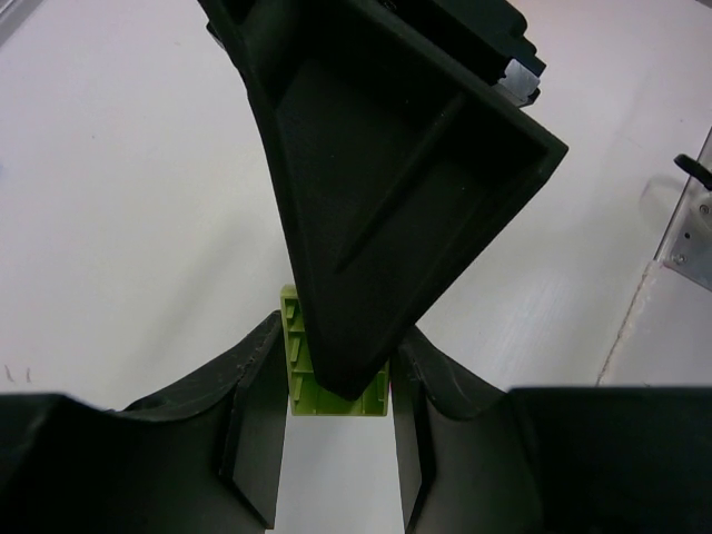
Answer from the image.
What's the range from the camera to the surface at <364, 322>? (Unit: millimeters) Looks like 108 millimeters.
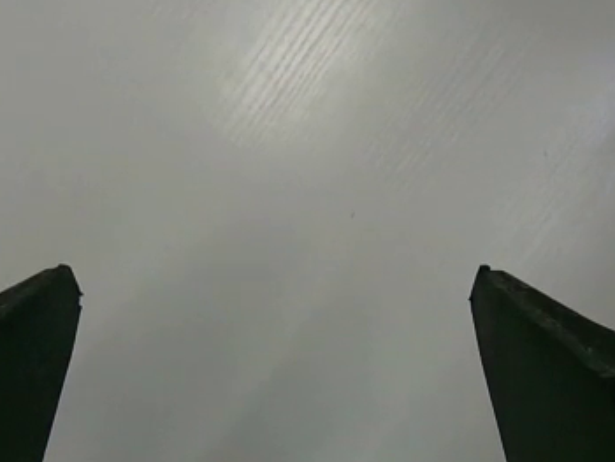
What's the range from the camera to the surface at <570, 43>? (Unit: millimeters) Looks like 378 millimeters.
